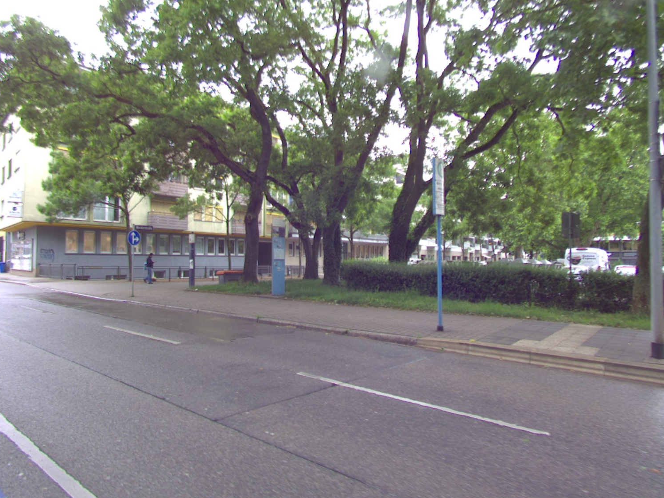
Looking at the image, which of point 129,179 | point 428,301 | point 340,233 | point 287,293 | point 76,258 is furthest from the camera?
point 76,258

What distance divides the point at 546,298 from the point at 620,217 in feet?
147

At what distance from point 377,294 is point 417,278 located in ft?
6.09

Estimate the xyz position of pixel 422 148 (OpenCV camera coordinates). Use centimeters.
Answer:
(396, -430, 1962)

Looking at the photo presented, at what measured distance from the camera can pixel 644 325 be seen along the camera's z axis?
927cm

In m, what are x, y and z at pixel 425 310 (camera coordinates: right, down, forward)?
(2.51, 1.62, 12.03)

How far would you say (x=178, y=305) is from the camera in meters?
14.4

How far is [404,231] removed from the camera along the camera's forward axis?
21.2 m

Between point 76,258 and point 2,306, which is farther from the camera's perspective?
point 76,258

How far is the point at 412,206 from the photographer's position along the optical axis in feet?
67.8

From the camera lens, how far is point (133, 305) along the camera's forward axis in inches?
600

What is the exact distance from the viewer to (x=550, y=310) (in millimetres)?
12163

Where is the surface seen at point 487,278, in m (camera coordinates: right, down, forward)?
(4.76, 0.89, 13.82)

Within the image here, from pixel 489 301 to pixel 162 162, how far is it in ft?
60.4

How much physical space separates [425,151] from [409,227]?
11.8ft

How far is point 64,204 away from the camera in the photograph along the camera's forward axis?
23.8m

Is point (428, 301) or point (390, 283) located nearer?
point (428, 301)

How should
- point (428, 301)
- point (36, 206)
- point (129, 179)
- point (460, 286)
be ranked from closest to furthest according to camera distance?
point (428, 301) < point (460, 286) < point (129, 179) < point (36, 206)

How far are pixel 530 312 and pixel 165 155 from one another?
19.6m

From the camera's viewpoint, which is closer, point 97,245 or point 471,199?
point 471,199

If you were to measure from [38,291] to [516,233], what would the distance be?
124 feet

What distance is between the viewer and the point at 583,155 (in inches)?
995

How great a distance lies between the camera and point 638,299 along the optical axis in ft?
35.2
